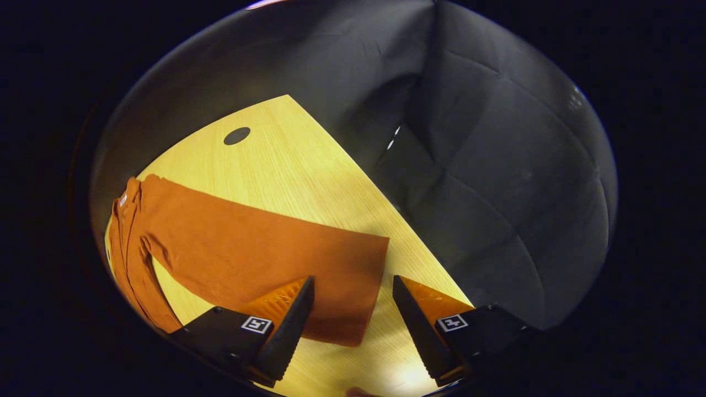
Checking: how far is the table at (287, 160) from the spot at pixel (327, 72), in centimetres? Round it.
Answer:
36 cm
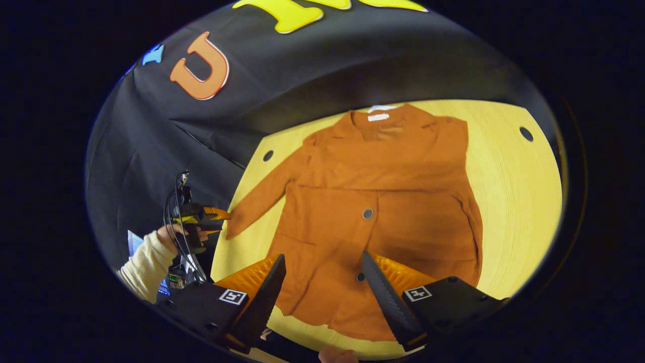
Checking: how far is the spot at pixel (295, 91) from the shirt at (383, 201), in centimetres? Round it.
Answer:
39 cm
